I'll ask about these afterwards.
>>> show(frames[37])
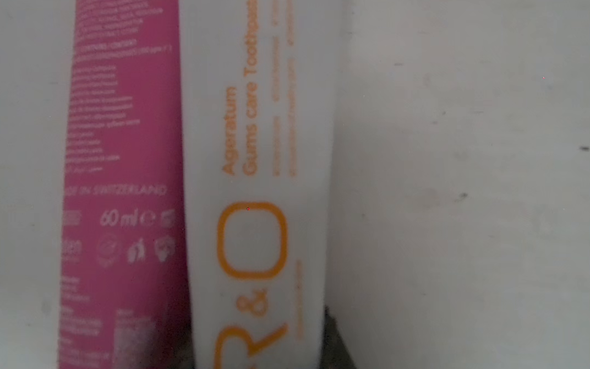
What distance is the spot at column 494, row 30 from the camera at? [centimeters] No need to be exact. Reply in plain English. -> The depth at the spot at column 494, row 30 is 9 centimeters.
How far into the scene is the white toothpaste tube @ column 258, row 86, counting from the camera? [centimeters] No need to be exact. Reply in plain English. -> The camera sees the white toothpaste tube @ column 258, row 86 at a depth of 8 centimeters.
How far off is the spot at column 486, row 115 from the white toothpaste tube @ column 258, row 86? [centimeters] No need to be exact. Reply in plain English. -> The estimated distance from the spot at column 486, row 115 to the white toothpaste tube @ column 258, row 86 is 6 centimeters.
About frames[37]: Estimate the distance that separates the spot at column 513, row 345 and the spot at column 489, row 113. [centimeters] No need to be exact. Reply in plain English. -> The Euclidean distance from the spot at column 513, row 345 to the spot at column 489, row 113 measures 5 centimeters.
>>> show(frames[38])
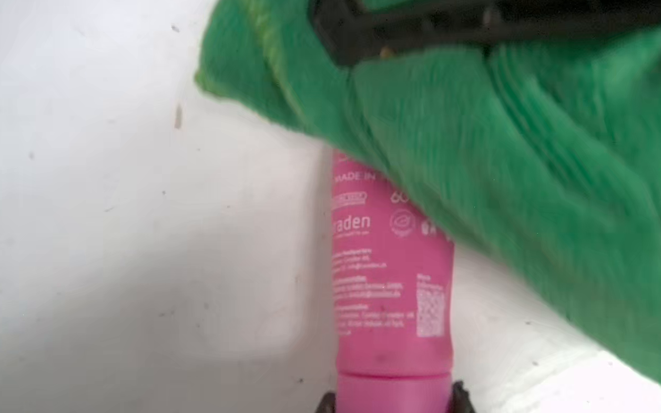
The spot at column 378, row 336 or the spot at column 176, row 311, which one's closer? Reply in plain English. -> Between the spot at column 176, row 311 and the spot at column 378, row 336, the lens is nearest to the spot at column 378, row 336.
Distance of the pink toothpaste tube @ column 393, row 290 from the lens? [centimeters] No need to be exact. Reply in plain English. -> From the lens, the pink toothpaste tube @ column 393, row 290 is about 8 centimeters away.
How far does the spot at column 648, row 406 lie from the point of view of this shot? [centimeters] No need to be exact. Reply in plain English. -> The distance from the camera to the spot at column 648, row 406 is 8 centimeters.
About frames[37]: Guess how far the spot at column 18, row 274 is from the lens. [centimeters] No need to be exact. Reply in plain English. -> The distance between the lens and the spot at column 18, row 274 is 12 centimeters.
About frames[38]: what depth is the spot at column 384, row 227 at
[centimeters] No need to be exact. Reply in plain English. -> The spot at column 384, row 227 appears at a camera distance of 8 centimeters.
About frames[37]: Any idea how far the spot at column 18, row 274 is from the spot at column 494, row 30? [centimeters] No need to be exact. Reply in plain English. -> distance from the spot at column 18, row 274 to the spot at column 494, row 30 is roughly 16 centimeters
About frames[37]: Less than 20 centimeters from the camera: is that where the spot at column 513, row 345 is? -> Yes
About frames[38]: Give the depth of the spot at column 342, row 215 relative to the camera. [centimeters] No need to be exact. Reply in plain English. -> Judging by eye, the spot at column 342, row 215 is 9 centimeters from the camera.
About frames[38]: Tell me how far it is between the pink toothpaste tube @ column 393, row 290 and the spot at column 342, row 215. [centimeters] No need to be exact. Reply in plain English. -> distance from the pink toothpaste tube @ column 393, row 290 to the spot at column 342, row 215 is roughly 2 centimeters
